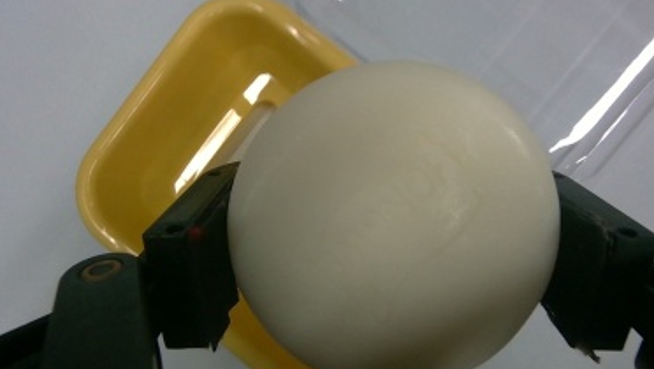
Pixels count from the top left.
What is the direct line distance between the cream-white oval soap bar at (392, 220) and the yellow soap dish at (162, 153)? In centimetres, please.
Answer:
They're about 10.2 cm apart.
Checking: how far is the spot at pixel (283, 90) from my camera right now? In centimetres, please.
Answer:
Roughly 14.2 cm.
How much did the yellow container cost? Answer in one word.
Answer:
Unknown
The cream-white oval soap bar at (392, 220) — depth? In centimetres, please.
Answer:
Depth: 6.6 cm.
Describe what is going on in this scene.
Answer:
A gripper with dark jaws is holding a smooth, cream-white rounded object close to the camera. Beneath it is a shiny yellow container on a pale surface, with a clear plastic item nearby.
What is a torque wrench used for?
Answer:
Tightening bolts to a set torque.
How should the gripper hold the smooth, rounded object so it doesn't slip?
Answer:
Firmly and evenly from both sides.
